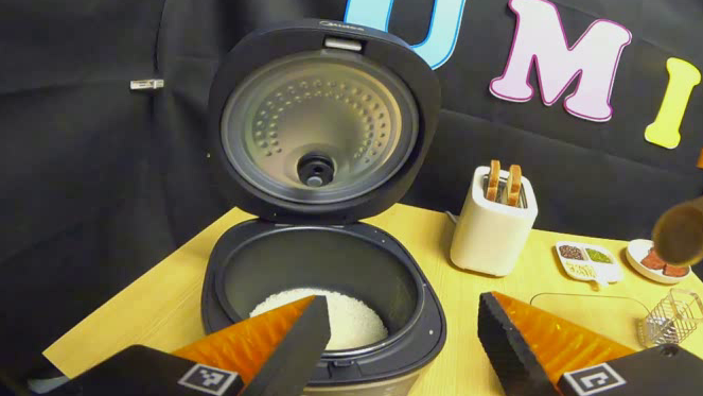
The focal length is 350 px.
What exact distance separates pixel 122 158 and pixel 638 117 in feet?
4.550

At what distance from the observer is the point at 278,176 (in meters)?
0.382

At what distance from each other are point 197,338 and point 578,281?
67.5cm

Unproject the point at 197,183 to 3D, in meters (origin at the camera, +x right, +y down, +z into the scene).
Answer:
(-0.455, -0.033, 0.930)

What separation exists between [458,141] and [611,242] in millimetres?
532

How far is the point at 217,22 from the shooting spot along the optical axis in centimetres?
75.5

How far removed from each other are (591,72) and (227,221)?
3.057 feet

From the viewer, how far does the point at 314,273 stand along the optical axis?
43.4cm

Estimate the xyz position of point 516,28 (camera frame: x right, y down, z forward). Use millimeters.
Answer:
(386, -451, 638)

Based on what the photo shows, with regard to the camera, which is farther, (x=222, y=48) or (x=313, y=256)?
(x=222, y=48)

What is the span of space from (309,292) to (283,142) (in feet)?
0.733

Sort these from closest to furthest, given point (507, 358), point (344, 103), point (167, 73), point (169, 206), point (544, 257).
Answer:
point (507, 358)
point (344, 103)
point (544, 257)
point (167, 73)
point (169, 206)

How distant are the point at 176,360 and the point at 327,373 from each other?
17.9 cm

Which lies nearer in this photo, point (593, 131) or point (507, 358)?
point (507, 358)

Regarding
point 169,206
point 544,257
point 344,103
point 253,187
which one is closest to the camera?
point 344,103

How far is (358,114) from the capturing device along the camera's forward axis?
336 millimetres

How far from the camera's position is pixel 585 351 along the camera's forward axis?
81 millimetres

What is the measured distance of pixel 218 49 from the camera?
78.7 centimetres

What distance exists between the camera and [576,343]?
0.286ft

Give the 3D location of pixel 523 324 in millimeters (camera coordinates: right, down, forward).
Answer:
(62, 58, 109)

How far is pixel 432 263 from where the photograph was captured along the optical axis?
0.615m

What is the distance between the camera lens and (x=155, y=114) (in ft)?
2.659

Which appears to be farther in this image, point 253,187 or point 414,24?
point 414,24
